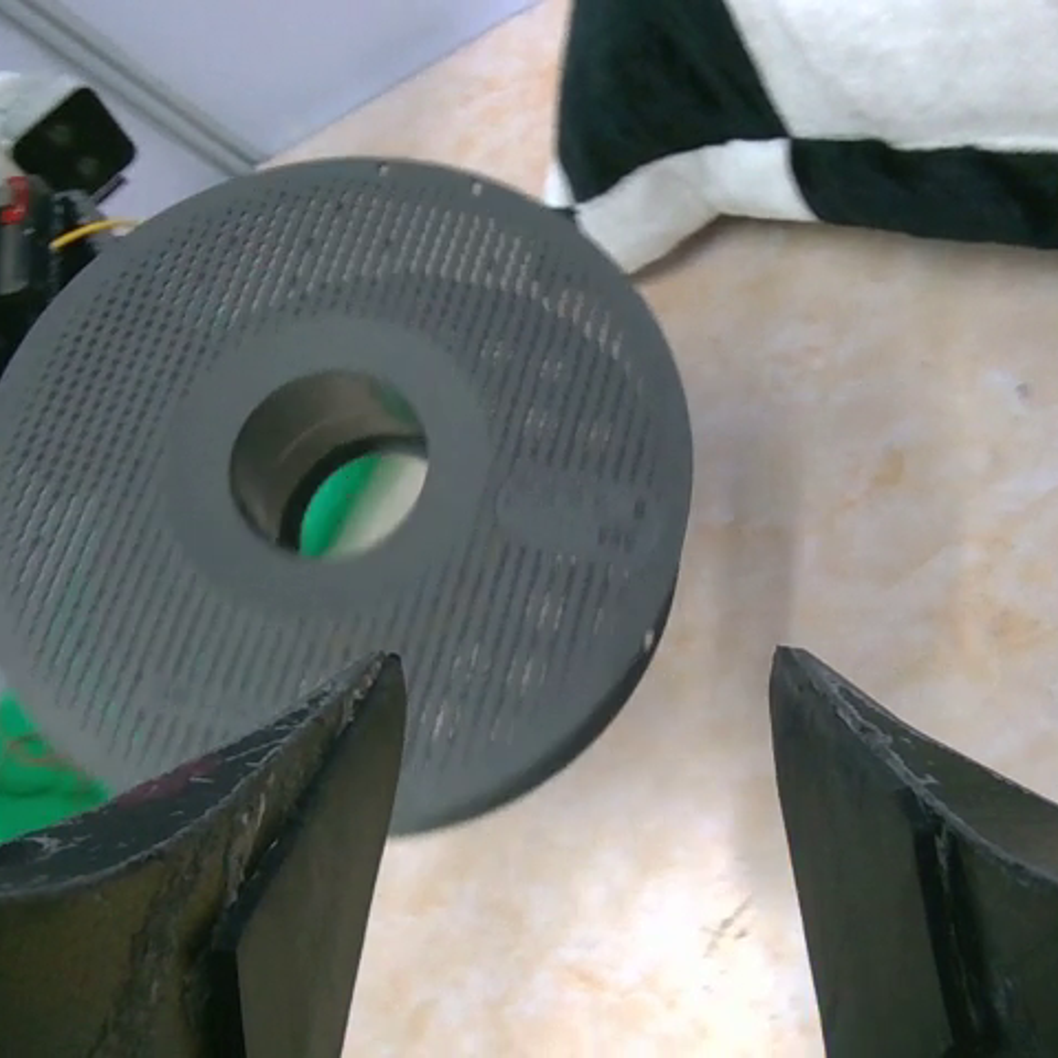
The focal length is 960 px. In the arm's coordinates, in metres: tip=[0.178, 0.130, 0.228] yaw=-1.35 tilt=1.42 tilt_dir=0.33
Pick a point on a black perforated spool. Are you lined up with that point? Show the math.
Black perforated spool: pixel (386, 274)
Spot straight below the gripper: (1011, 871)
Error right in the image ≈ -0.085 m
Error up in the image ≈ 0.145 m
Image right, in the arm's axes = (cos(yaw), sin(yaw)) = (cos(-1.35), sin(-1.35)) = (0.219, -0.976)
Image up, in the arm's axes = (-sin(yaw), cos(yaw)) = (0.976, 0.219)
Move = error right × image right + error up × image up = -0.085 × (0.219, -0.976) + 0.145 × (0.976, 0.219) = (0.123, 0.115) m
New position = tip + move = (0.178, 0.130) + (0.123, 0.115) = (0.301, 0.245) m
Length of the move = √(0.123² + 0.115²) = 0.168 m
Lined up (within 0.02 m)? 0.168 ≥ 0.02, so no
